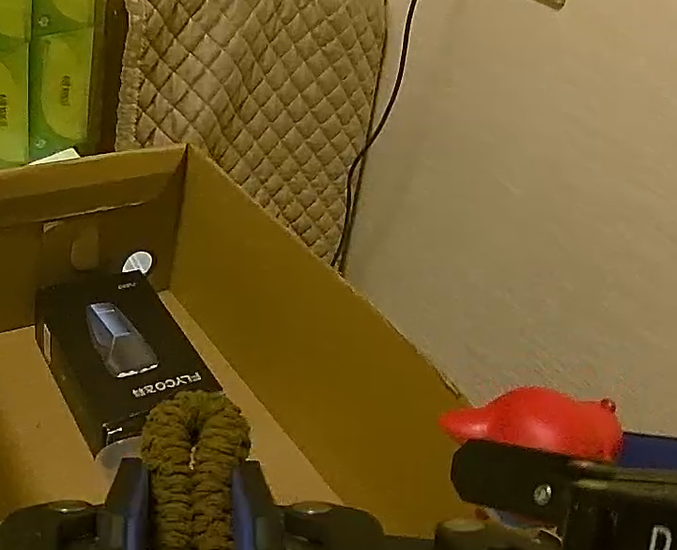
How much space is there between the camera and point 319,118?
0.953 metres

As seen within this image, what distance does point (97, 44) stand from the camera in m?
0.725

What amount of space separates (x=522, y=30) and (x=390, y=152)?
11.44 inches

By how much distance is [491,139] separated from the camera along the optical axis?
34.74 inches

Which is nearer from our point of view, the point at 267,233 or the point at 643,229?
the point at 267,233

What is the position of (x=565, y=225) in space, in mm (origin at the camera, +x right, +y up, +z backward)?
(279, 61, -824)

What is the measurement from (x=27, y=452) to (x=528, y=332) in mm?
671

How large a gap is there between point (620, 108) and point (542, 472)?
2.189 ft

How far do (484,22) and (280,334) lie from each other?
589 mm

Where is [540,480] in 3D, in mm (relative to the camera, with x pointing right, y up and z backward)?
(55, -52, -175)

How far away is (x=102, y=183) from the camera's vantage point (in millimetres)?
441

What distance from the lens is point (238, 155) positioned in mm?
894

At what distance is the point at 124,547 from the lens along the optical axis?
0.093 metres

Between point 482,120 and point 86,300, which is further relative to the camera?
point 482,120

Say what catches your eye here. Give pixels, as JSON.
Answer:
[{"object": "braided cord", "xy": [194, 500]}]

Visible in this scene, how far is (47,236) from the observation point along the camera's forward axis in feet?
1.420

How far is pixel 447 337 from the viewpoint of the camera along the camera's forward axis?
39.59 inches

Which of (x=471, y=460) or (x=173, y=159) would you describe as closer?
(x=471, y=460)
